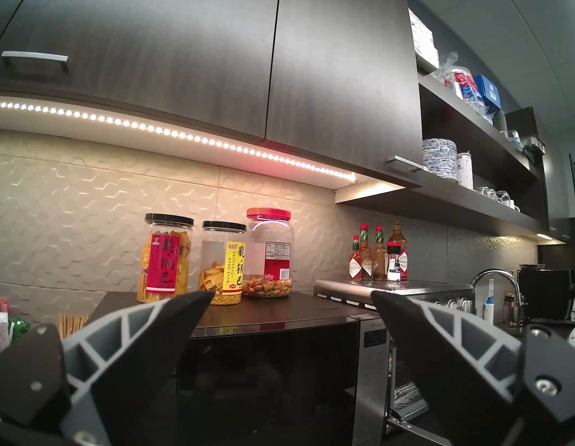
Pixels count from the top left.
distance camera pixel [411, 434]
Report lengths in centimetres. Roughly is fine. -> 52 cm.
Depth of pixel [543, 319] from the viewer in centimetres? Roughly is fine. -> 138 cm.
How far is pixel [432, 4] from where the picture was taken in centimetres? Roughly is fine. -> 152 cm.
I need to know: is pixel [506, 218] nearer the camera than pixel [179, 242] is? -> No.
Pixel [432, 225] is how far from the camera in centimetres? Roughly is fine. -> 127 cm.
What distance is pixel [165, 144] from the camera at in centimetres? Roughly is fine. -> 59 cm.
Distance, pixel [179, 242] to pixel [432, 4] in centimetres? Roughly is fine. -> 222 cm.
